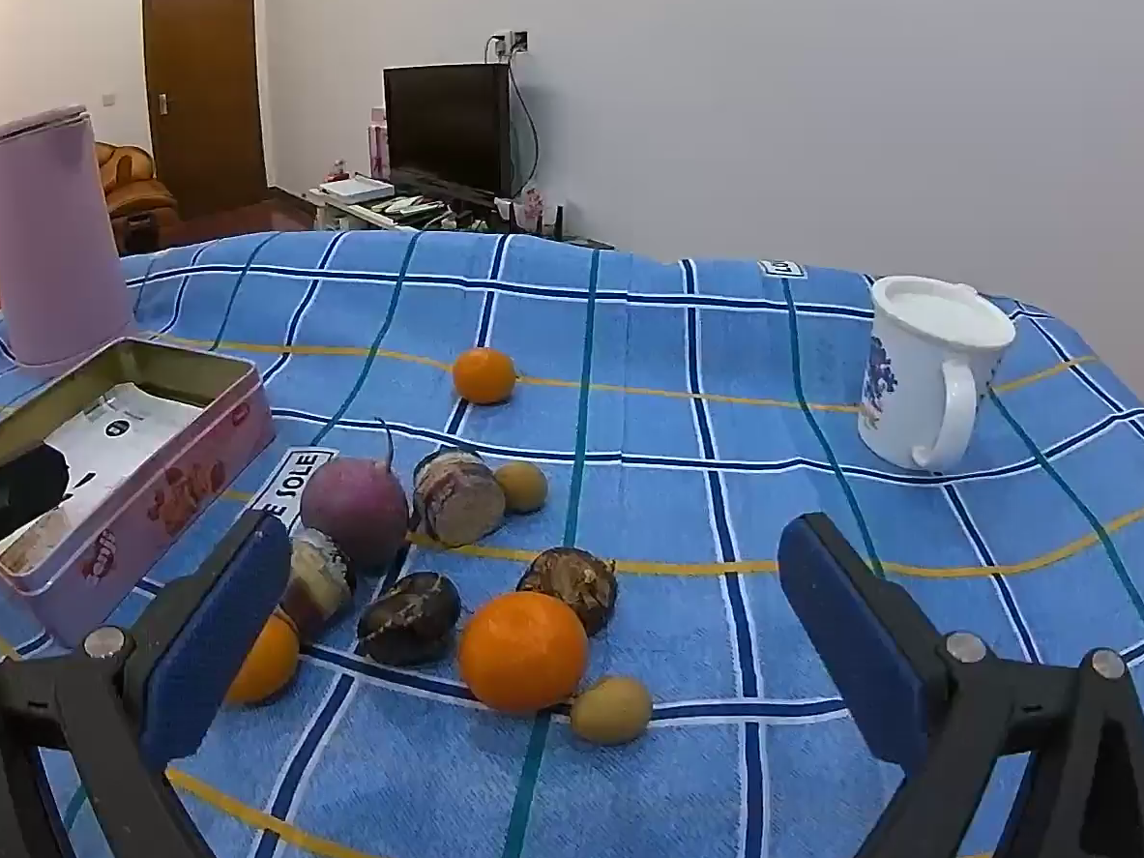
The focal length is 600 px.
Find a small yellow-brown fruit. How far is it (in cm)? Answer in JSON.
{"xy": [613, 711], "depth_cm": 17.3}
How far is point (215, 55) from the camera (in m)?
3.567
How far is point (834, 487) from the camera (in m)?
0.290
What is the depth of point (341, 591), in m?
0.221
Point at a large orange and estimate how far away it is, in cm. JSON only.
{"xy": [522, 645], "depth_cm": 18.5}
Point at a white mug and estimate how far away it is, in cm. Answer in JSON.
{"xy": [936, 348], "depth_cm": 27.1}
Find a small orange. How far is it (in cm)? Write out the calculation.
Position in the image: (484, 374)
Edges: (453, 376), (515, 376)
Span in the image = 515 - 453 = 62 px
Real span ≈ 4.1 cm
Distance = focal length * real span / span in the image = 600 * 4.1 / 62 = 39.7 cm
